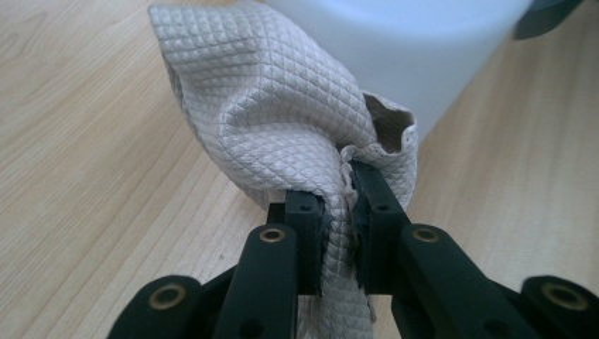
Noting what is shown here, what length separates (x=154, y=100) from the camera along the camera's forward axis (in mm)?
205

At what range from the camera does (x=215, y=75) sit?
8.1 centimetres

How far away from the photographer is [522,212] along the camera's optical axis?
0.183m

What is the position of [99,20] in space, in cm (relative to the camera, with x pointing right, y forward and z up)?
(-15.2, 23.1, 11.4)

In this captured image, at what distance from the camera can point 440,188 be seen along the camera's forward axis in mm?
187

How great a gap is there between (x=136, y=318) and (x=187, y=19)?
0.227 ft

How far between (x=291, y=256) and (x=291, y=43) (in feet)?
0.169

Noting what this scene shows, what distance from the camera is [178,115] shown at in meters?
0.202

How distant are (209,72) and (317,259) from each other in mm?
56

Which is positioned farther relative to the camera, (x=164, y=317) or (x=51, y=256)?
(x=51, y=256)

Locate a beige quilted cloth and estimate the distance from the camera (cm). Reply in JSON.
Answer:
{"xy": [283, 120], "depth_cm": 8.6}

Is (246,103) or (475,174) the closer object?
(246,103)

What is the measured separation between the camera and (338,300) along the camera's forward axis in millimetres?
85

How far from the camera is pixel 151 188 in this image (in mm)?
182

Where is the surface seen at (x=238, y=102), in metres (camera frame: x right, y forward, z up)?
(-0.016, 0.080, 0.018)

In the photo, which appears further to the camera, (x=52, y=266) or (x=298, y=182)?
(x=52, y=266)

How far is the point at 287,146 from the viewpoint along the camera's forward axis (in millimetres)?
86

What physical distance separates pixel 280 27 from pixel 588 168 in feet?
0.742
